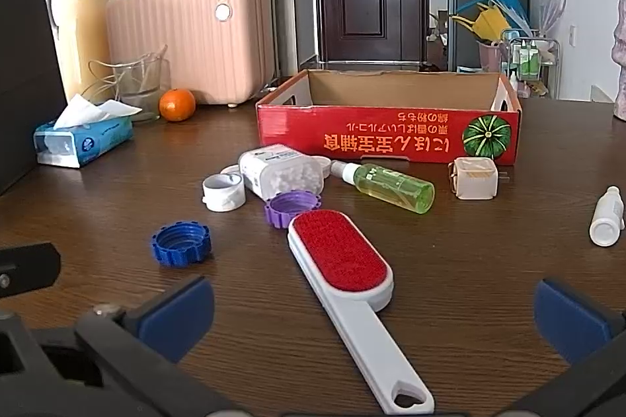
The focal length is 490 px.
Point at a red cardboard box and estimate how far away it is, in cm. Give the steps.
Location: (438, 117)
Edge pixels: (257, 111), (519, 119)
Apparent size = sqrt((519 - 257)^2 + (119 - 111)^2) = 262 px
Actual size: about 32.4 cm
Distance = focal length * actual size / apparent size = 490 * 32.4 / 262 = 60.6 cm
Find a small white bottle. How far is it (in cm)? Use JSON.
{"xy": [607, 222], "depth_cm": 40.9}
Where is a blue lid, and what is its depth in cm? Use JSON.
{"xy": [184, 242], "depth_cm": 42.8}
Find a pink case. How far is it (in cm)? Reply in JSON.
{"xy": [210, 16], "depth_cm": 79.6}
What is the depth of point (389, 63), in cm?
505.5
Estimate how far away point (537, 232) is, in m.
0.45
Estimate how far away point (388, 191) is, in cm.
50.0
